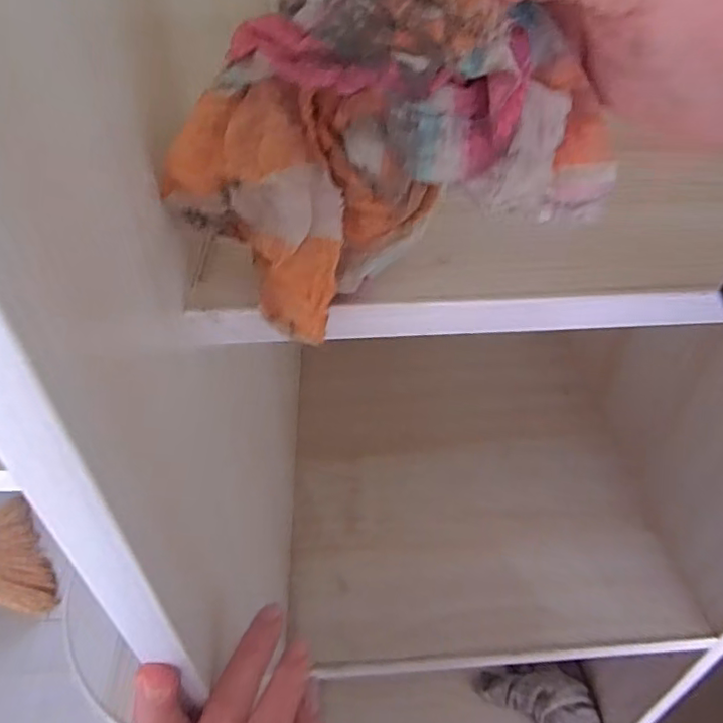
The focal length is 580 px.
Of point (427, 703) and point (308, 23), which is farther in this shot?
point (427, 703)

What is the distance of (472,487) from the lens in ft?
2.189

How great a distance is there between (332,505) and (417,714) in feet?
1.569

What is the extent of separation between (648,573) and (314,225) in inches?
21.75

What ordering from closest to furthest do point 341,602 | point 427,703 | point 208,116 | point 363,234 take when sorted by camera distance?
point 208,116 → point 363,234 → point 341,602 → point 427,703

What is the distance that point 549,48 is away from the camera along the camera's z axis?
0.166 metres

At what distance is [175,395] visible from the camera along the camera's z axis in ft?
0.739

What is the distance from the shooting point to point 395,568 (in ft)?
1.985

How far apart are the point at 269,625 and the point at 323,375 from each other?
0.507m

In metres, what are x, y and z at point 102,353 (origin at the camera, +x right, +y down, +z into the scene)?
(-0.071, -0.002, 0.162)

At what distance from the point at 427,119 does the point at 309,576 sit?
1.664ft

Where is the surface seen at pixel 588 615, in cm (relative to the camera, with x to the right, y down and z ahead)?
(21.7, 24.1, 56.4)

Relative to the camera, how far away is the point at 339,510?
2.124 ft

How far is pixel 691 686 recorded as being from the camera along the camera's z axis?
61.3cm

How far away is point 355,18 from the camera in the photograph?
0.511 ft

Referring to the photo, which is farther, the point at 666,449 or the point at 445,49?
the point at 666,449

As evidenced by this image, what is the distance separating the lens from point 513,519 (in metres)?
0.633

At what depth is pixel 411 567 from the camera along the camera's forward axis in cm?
60.6

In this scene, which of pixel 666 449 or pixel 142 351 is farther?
pixel 666 449

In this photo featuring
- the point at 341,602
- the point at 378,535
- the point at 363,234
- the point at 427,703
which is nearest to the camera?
the point at 363,234

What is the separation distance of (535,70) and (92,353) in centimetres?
15.3

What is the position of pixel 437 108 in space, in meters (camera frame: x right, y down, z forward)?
(0.023, -0.076, 0.169)

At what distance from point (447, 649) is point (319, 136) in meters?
0.488
